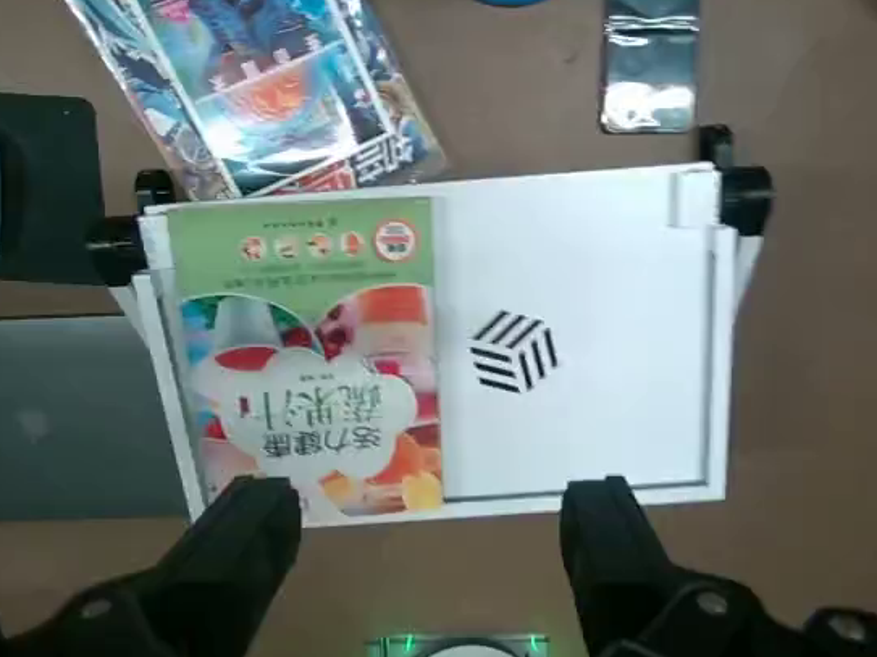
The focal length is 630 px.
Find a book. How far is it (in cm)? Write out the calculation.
Position in the image: (302, 325)
Edge pixels: (180, 367), (435, 356)
Span in the image = sqrt((435 - 180)**2 + (367 - 356)**2) = 255 px
True span ~ 18.7 cm
Depth = focal length * true span / span in the image = 630 * 18.7 / 255 = 46.2 cm
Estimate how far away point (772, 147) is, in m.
0.534
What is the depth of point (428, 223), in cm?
42.1
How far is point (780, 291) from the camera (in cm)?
56.8
